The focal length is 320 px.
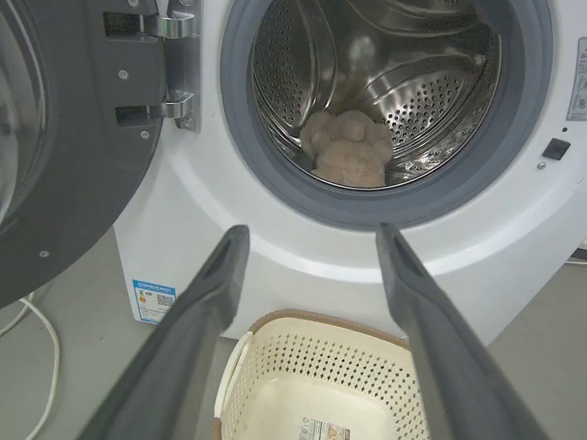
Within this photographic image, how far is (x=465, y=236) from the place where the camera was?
15.95 inches

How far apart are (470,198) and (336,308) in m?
0.257

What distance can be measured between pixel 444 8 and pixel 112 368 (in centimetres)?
87.7

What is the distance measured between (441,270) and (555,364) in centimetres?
53.9

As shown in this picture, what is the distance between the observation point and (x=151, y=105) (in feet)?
0.995

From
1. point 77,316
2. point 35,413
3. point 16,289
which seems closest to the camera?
point 16,289

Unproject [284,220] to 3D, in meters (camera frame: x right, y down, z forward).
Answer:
(-0.014, 0.001, 0.434)

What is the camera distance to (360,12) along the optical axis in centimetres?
59.2

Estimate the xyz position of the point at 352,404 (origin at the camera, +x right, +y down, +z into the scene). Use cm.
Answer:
(10.1, 32.3, 54.5)

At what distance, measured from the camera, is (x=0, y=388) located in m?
0.503

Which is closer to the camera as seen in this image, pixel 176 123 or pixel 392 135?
pixel 176 123

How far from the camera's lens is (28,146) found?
0.262m

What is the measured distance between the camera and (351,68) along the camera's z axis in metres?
0.660

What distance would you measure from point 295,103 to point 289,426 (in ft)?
2.024

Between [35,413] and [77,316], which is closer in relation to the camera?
[35,413]

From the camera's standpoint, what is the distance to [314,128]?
27.23 inches

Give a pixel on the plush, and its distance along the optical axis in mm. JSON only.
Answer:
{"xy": [349, 149], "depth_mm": 598}

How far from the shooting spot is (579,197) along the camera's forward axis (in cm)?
32.8
